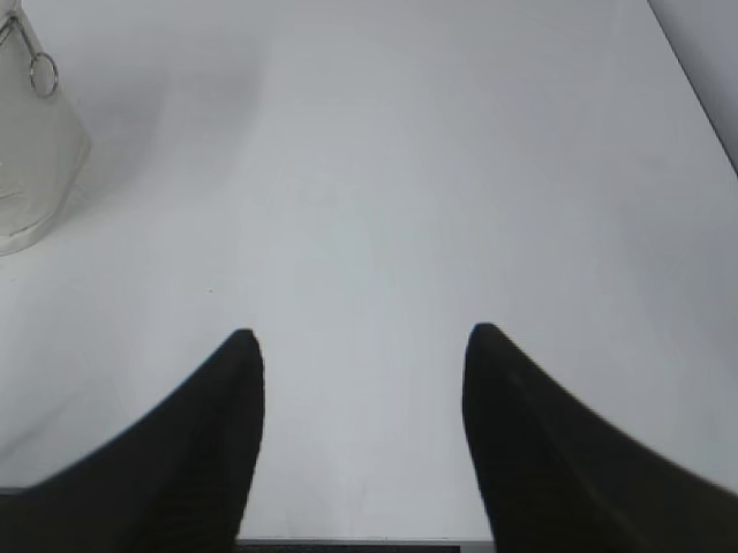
depth of pixel (461, 339): 38.0 centimetres
pixel (600, 462) or pixel (325, 198) farther away: pixel (325, 198)
camera depth of pixel (701, 265): 40.4 centimetres
pixel (366, 251) or pixel (166, 467) nearer camera: pixel (166, 467)
3D dist pixel (166, 467) to pixel (701, 265): 42.2 centimetres
viewer distance to pixel (516, 477): 8.9 centimetres
